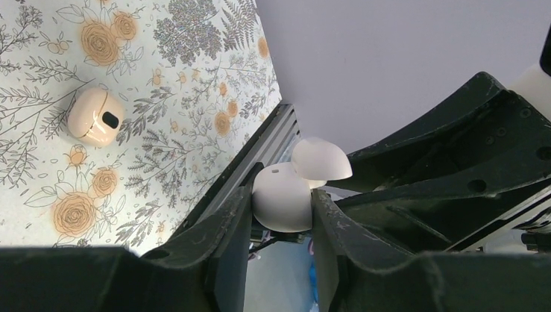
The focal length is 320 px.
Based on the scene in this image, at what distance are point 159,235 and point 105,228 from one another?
0.076 meters

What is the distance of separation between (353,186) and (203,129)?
12.56 inches

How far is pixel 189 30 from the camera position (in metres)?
0.453

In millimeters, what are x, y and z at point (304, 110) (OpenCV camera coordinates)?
(70, -110, 770)

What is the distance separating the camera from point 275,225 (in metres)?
0.137

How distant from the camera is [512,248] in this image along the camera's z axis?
0.334m

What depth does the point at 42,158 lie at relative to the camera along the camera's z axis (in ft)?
0.927

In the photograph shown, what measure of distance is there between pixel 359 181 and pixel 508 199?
0.265ft

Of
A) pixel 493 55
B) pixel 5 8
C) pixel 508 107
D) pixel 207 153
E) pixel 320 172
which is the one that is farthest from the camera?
pixel 493 55

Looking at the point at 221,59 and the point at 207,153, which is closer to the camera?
the point at 207,153

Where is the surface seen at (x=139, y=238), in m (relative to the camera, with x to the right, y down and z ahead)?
(-0.156, 0.095, 0.372)

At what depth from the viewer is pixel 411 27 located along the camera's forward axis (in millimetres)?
583

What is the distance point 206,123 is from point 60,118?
20.9cm

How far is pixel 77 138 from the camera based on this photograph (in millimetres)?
302

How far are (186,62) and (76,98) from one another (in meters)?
0.171

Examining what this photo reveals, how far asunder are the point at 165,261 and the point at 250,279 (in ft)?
1.835

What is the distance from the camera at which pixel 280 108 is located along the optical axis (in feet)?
2.398

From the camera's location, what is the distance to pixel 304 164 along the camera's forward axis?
5.43 inches

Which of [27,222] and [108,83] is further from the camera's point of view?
[108,83]

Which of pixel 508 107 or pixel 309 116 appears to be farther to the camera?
pixel 309 116

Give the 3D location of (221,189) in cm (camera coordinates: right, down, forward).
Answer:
(-8.6, 5.4, 51.9)

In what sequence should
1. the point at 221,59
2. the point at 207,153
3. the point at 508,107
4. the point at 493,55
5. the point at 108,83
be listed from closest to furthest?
1. the point at 508,107
2. the point at 108,83
3. the point at 207,153
4. the point at 221,59
5. the point at 493,55

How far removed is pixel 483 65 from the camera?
0.574m
